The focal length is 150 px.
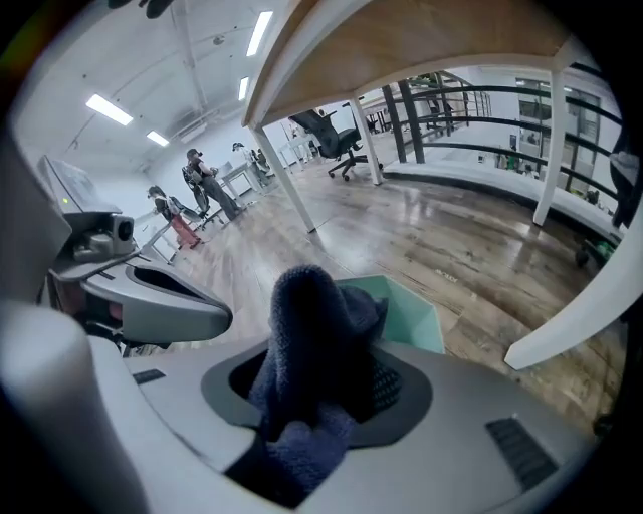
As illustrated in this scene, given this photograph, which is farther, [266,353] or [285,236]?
[285,236]

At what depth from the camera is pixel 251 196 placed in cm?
365.1

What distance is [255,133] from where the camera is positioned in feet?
1.89

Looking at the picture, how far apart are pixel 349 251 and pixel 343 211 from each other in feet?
1.36

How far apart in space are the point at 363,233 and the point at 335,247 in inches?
6.26

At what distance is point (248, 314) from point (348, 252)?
0.56m

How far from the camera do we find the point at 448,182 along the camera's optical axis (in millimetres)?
716

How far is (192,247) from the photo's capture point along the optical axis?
2755 millimetres

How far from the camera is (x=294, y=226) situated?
1.14 m

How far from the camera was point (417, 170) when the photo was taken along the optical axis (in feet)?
2.83

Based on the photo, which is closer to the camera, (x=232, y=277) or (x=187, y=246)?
(x=232, y=277)

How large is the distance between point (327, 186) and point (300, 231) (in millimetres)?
796

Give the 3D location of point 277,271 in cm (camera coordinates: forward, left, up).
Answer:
(81.6, 23.2, -9.0)

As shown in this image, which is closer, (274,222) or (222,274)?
(222,274)

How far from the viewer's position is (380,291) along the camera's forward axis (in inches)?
9.44

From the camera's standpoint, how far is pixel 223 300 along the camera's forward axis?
0.84 m

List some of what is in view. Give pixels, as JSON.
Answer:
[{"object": "dark blue cloth", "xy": [315, 330]}]

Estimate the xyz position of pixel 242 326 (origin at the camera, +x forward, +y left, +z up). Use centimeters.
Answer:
(62.6, 36.1, -33.4)
